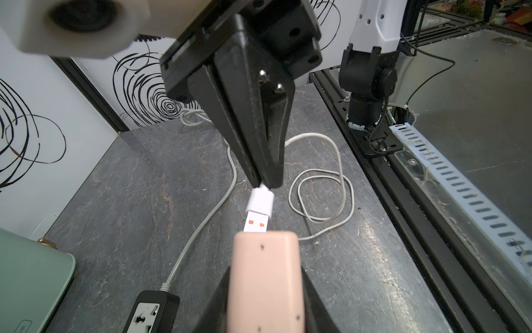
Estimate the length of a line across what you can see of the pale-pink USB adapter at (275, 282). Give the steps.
True size ≈ 2.6 cm
Endpoints: (229, 282), (302, 282)
Size in pixels = 302 − 229 = 73 px
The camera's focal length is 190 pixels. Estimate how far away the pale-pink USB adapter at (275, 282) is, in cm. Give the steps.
Depth = focal length × true size ÷ size in pixels = 190 × 2.6 ÷ 73 = 6.8 cm
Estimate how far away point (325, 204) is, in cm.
31.8
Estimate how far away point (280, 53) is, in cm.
12.6
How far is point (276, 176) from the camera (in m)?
0.121
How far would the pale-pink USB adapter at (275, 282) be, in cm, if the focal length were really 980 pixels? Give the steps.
Depth = focal length × true size ÷ size in pixels = 980 × 2.6 ÷ 73 = 34.9 cm
